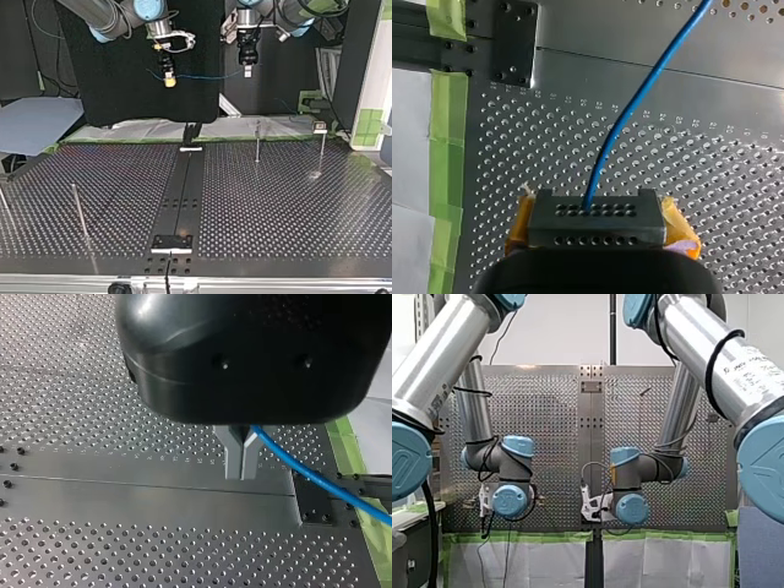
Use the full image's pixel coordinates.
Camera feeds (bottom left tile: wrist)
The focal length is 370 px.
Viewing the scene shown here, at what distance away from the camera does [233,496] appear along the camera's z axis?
0.555 metres

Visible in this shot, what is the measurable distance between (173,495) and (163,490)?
1.7cm

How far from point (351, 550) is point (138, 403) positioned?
421 mm

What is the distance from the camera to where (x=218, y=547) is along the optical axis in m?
0.496

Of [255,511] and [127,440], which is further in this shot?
[127,440]

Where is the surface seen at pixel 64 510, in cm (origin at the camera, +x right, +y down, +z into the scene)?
(-17.7, 9.3, 50.9)

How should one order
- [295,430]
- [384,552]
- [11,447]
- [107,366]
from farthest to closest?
[107,366] > [295,430] > [11,447] > [384,552]

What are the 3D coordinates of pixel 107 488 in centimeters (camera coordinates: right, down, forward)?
(-12.8, 6.8, 54.1)

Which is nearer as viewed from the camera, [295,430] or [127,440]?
[127,440]

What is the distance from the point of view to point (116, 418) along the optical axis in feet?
2.088

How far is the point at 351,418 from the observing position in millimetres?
706

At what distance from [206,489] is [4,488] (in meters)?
0.280

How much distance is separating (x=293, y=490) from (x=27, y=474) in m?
0.394

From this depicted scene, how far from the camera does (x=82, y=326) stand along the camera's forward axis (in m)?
0.804

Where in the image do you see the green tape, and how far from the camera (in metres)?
[373, 536], 0.532 metres

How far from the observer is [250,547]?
1.650ft

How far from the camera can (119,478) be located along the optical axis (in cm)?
55.4

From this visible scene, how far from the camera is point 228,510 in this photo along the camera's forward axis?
1.762ft
